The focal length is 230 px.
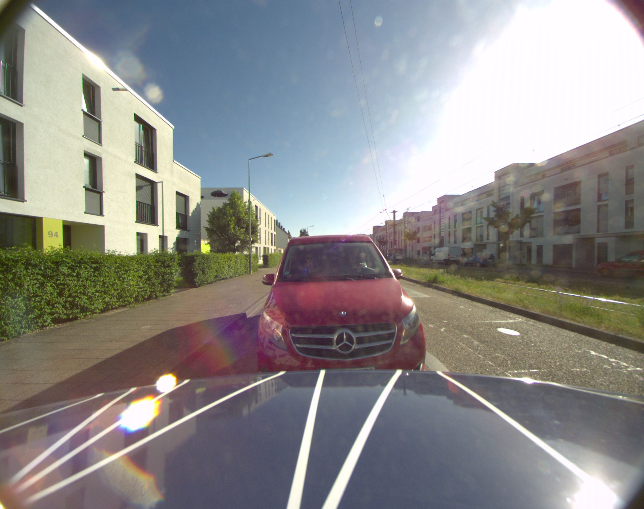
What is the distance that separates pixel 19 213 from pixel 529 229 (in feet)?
131

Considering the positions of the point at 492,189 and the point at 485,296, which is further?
the point at 492,189

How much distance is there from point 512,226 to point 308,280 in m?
25.8

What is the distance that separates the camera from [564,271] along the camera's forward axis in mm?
18583

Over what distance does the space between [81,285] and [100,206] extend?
6216mm

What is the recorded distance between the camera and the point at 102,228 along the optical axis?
30.1 ft

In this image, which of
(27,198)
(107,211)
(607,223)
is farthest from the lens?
(607,223)

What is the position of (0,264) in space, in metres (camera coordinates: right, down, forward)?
(-5.26, 0.13, 3.69)

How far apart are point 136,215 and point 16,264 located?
8.32 meters

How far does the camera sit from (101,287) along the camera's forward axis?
17.4 ft

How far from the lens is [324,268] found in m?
6.00

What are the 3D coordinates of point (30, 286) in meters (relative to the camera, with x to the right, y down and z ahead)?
(-5.26, 0.53, 4.06)

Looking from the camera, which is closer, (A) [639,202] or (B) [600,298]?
(B) [600,298]

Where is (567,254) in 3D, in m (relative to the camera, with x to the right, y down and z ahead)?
(25.22, -0.29, 23.36)

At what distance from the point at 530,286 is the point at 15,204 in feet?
62.3

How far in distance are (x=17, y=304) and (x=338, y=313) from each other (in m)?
5.62

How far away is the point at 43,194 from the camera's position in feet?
23.6

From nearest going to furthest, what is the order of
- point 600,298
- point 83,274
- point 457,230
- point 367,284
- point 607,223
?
point 367,284 → point 83,274 → point 600,298 → point 607,223 → point 457,230

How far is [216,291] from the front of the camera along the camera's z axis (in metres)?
9.55

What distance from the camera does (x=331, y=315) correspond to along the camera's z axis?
234 cm

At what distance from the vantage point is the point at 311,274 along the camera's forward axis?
425 centimetres

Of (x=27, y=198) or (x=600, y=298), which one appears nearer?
(x=27, y=198)

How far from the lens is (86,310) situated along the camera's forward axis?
5030 millimetres
